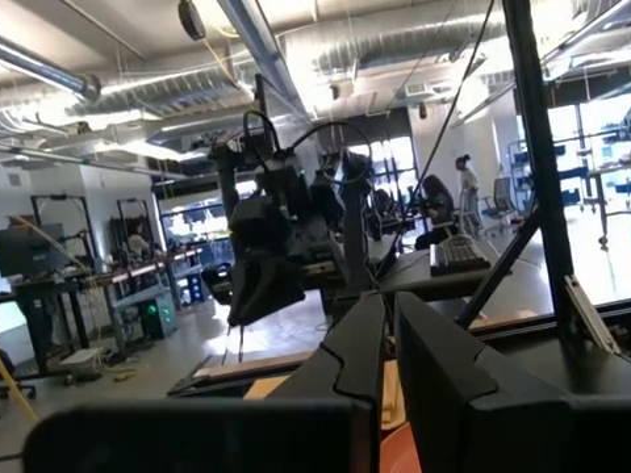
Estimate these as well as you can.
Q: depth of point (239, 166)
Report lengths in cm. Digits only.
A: 135
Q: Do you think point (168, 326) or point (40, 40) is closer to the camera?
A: point (40, 40)
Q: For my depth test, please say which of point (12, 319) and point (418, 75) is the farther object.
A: point (418, 75)
